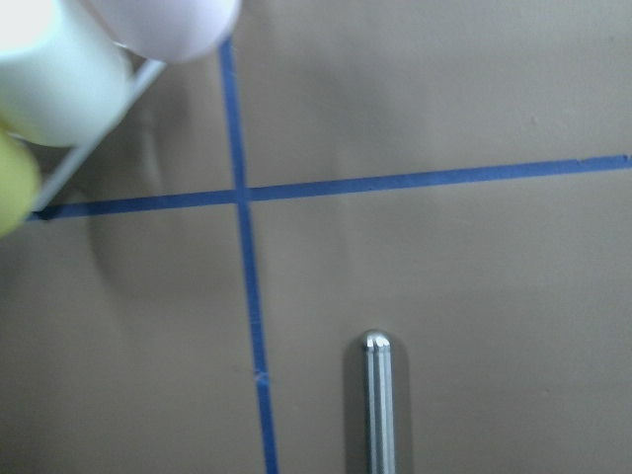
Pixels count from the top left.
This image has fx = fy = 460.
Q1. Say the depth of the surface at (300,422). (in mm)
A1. around 361 mm

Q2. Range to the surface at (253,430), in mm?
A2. around 362 mm

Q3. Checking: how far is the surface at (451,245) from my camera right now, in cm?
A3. around 35.1 cm

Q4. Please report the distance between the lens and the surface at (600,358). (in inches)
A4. around 14.0 in

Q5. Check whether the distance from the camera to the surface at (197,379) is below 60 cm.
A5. yes

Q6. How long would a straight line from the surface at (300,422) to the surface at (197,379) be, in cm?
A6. around 8.7 cm

